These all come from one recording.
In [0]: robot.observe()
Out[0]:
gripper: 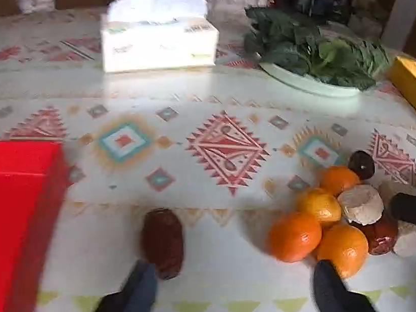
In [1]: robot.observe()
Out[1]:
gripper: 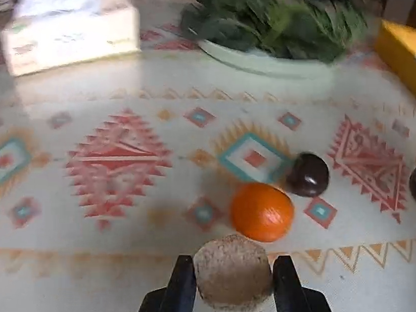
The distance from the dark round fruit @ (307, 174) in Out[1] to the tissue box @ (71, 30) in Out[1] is 10.0 inches.
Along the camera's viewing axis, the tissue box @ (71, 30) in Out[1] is 9.6 inches out.
